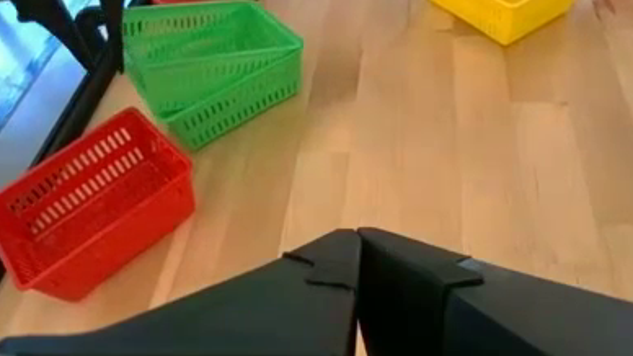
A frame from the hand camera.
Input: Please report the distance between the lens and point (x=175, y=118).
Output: 19.0 inches
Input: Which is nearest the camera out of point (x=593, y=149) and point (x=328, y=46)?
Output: point (x=593, y=149)
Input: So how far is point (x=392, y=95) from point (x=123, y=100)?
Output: 11.7 inches
